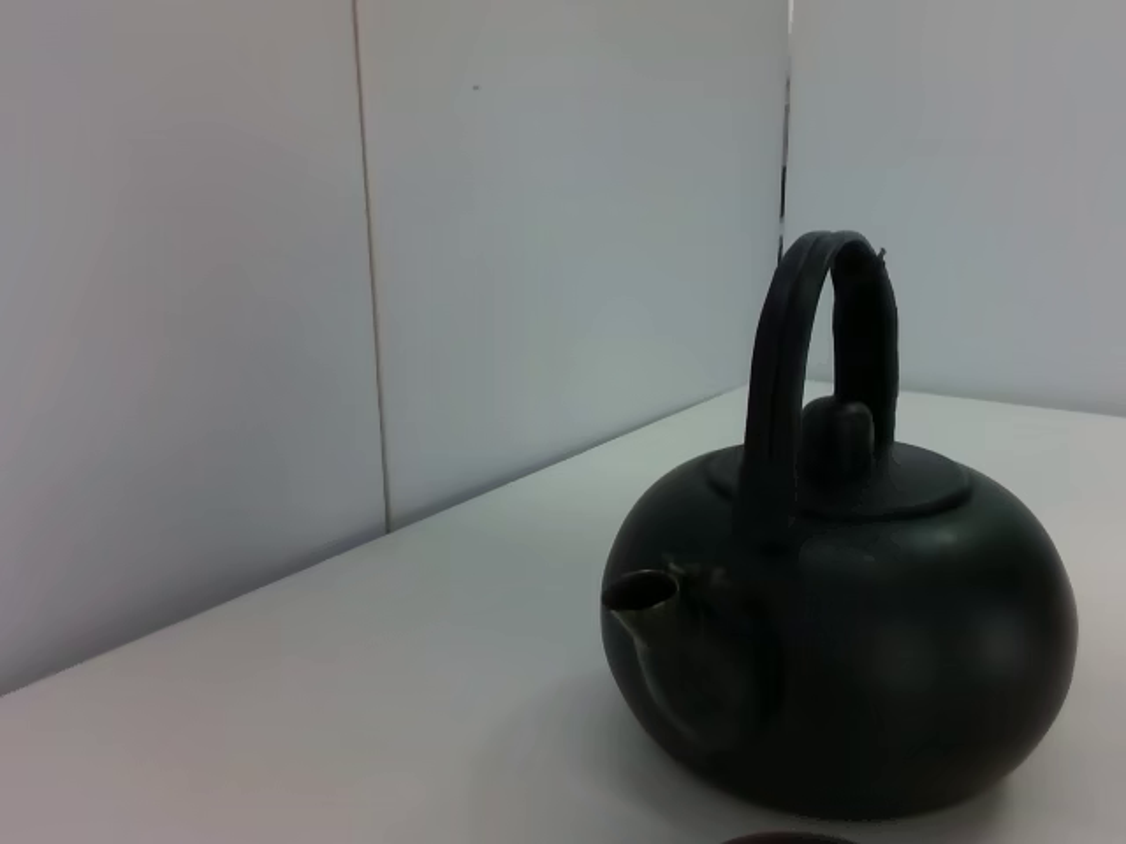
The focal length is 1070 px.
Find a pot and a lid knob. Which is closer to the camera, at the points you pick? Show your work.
Pot: at (845, 651), depth ≈ 26.7 cm
Lid knob: at (852, 428), depth ≈ 30.0 cm
Compare the depths: 26.7 < 30.0
Closer to the camera: pot
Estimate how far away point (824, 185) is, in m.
0.794
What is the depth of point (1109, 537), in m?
0.494
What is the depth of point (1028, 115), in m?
0.704
